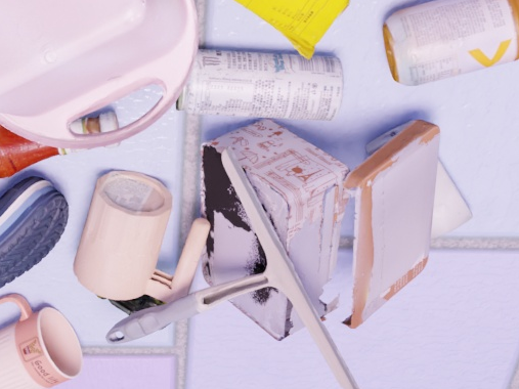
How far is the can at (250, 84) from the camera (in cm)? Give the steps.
Edges: (187, 80), (342, 89)
Actual size: about 14.1 cm
Size in the image = sqrt((342 - 187)^2 + (89 - 80)^2) = 155 px
Focal length: about 940 px
Depth = focal length * actual size / size in the image = 940 * 14.1 / 155 = 85.5 cm
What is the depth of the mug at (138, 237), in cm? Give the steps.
Edges: (153, 177), (117, 304)
Actual size: about 13.2 cm
Size in the image = sqrt((153 - 117)^2 + (304 - 177)^2) = 132 px
Depth = focal length * actual size / size in the image = 940 * 13.2 / 132 = 94.0 cm
